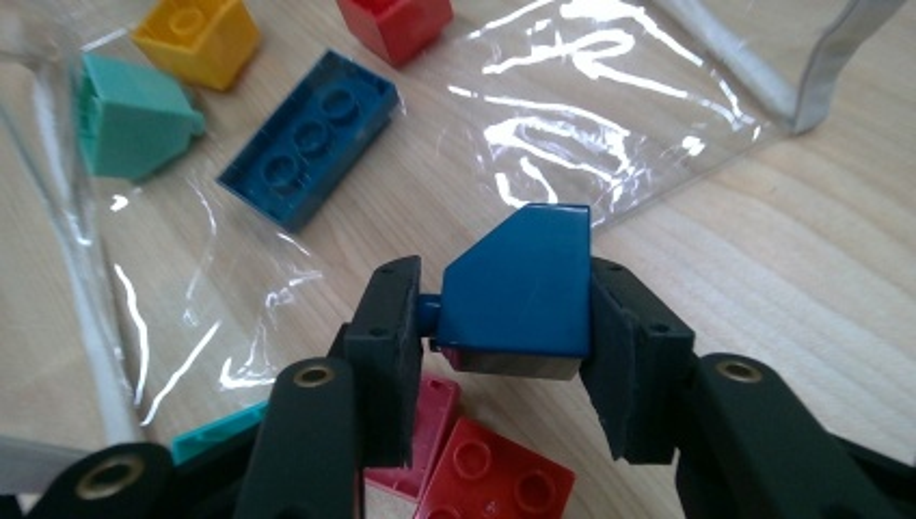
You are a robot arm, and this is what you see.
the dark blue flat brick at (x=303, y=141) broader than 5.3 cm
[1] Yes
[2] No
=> 2
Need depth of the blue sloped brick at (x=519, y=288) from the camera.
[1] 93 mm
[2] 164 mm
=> 1
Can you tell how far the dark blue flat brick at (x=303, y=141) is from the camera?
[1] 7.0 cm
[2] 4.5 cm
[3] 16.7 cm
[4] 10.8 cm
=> 3
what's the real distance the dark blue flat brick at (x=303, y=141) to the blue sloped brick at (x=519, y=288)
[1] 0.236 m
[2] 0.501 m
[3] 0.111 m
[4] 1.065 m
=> 3
